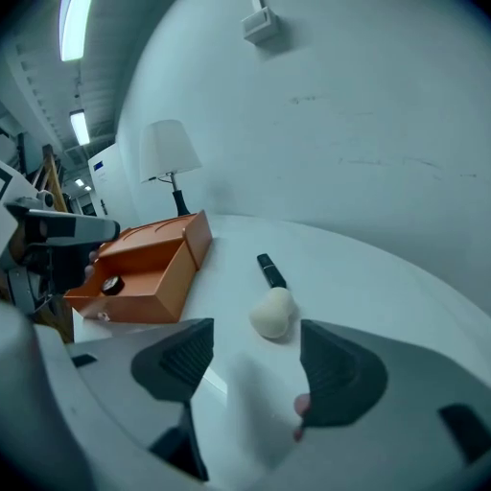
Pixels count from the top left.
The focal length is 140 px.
> The box is how far from the camera? Report lengths in m.
0.250 meters
> Is the breadth of the sponge smaller than 0.01 meters?
no
